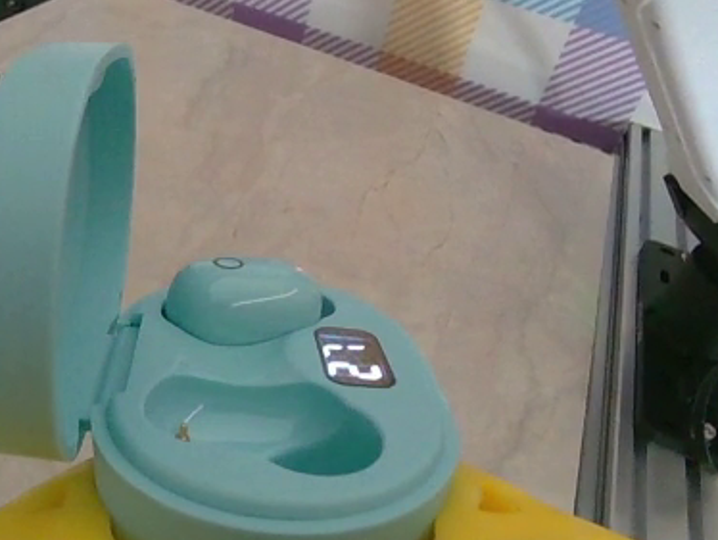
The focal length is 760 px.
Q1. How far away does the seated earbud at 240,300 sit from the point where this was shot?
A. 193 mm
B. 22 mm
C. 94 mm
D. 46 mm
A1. C

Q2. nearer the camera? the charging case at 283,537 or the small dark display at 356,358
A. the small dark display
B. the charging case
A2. B

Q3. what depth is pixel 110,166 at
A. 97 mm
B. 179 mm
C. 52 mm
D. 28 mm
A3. A

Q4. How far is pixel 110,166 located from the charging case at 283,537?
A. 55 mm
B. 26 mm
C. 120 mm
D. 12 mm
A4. A

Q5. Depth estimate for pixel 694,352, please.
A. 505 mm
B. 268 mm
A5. A

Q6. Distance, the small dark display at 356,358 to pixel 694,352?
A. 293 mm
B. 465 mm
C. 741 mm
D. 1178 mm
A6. B

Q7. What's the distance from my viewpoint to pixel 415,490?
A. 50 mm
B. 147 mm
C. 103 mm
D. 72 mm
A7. D

